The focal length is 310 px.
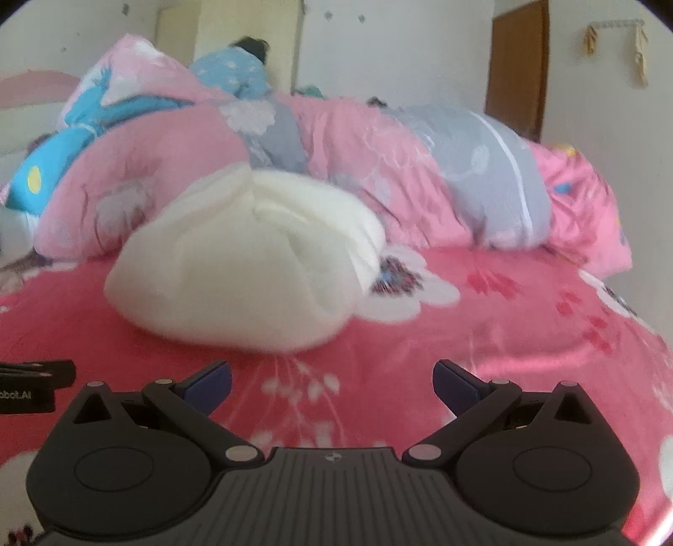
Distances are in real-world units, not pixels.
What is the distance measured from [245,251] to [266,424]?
0.492ft

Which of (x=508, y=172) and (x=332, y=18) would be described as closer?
(x=508, y=172)

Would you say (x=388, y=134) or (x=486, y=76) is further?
(x=486, y=76)

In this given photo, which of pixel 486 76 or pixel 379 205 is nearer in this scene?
pixel 379 205

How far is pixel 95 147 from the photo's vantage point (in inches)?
15.13

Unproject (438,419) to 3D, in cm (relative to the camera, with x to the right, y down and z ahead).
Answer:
(8.2, 10.4, 22.8)

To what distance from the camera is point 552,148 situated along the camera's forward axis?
52.4cm

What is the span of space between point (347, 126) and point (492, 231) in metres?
0.312

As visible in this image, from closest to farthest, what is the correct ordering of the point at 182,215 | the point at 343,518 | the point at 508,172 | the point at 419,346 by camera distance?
the point at 343,518
the point at 182,215
the point at 419,346
the point at 508,172

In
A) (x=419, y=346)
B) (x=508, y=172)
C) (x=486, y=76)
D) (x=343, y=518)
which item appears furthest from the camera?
(x=486, y=76)

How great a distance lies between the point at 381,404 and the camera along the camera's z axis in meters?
0.242

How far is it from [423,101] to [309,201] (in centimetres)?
234.0

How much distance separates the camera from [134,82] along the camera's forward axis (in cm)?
43.5

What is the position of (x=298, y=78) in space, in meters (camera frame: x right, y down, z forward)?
(-0.270, -1.558, 1.954)

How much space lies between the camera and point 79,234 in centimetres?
37.8

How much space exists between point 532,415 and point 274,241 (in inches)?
10.57

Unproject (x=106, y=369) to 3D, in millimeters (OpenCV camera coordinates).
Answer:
(-212, 75, 232)

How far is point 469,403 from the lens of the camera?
3.74 inches

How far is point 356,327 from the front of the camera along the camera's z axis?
1.112 ft

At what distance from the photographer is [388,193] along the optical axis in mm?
490

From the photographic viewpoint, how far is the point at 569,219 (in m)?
0.533

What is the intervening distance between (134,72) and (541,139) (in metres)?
2.059

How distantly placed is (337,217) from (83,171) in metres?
0.433
